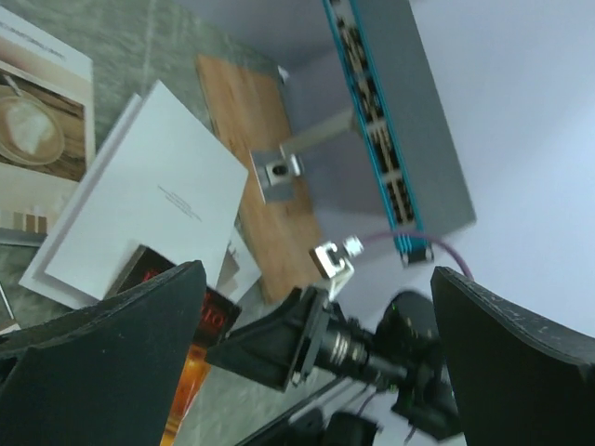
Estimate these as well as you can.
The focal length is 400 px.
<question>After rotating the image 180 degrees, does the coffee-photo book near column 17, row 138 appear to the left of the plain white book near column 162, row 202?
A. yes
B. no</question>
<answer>B</answer>
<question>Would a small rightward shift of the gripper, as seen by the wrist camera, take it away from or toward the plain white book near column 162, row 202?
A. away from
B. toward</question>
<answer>A</answer>
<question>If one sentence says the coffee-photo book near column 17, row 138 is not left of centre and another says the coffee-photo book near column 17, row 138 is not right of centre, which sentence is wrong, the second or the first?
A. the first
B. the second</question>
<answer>A</answer>
